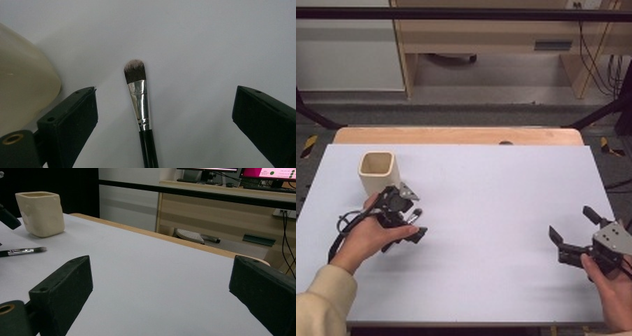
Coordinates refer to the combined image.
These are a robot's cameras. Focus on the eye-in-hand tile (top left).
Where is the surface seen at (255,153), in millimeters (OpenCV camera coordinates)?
(90, 58, 126)

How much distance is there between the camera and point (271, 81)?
0.139 m

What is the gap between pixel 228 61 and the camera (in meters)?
0.148

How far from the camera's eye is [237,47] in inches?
5.91

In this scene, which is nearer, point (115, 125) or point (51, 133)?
point (51, 133)

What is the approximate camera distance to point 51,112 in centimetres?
6.6

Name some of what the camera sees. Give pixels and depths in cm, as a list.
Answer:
- makeup brush (139,105): 14.1 cm
- cream cup (24,84): 11.5 cm

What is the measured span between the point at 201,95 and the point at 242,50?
0.203ft

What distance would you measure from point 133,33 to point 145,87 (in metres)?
0.064

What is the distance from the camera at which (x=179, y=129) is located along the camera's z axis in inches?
5.38

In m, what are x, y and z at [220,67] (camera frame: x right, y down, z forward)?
(0.070, -0.016, 0.147)

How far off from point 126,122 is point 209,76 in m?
0.091

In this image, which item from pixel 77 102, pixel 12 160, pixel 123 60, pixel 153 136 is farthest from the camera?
pixel 123 60

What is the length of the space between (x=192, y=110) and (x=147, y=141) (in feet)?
0.164

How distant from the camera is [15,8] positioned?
0.192 metres

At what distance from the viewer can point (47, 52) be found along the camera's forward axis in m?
0.171

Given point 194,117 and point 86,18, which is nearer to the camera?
point 194,117

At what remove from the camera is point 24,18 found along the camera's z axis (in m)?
0.186
